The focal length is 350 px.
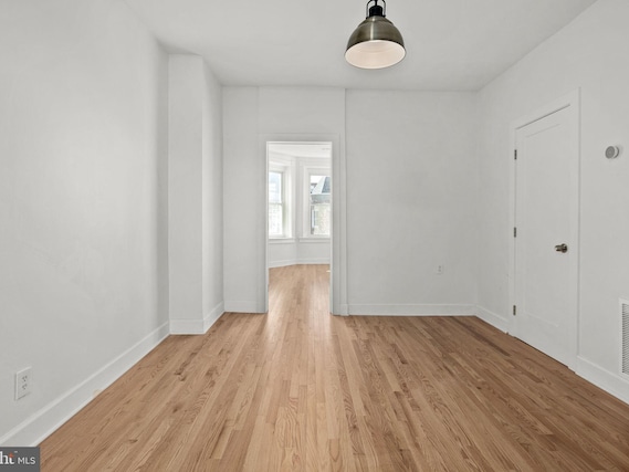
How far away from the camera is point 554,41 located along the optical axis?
10.1 ft

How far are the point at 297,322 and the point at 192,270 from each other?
53.3 inches

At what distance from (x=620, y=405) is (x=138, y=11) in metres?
4.61

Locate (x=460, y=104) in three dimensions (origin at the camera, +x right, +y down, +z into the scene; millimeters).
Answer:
(1894, -1705, 4507)

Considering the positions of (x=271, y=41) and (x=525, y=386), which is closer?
(x=525, y=386)

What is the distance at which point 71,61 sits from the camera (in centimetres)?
216

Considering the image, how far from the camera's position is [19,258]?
1772 millimetres

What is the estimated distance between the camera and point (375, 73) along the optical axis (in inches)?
157

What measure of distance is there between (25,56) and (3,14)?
0.19 m

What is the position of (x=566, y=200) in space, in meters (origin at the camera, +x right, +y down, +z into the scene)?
(2.16, -0.30, 2.97)

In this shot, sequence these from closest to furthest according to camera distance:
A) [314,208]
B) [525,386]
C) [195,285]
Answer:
[525,386]
[195,285]
[314,208]

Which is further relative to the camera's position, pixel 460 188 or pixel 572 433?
pixel 460 188

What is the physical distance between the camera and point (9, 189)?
5.59 ft

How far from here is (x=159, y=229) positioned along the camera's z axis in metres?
3.47

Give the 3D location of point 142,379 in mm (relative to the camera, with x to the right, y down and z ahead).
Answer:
(-1296, 1082, 2638)

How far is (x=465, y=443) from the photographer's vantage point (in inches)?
72.7

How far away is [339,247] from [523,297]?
6.89 feet

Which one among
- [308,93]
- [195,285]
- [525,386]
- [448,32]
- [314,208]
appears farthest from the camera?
[314,208]

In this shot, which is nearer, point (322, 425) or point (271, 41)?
point (322, 425)

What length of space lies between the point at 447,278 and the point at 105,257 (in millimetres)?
3826

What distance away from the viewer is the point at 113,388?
251 cm

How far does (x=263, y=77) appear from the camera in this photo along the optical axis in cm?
418

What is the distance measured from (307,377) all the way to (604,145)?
9.26 ft
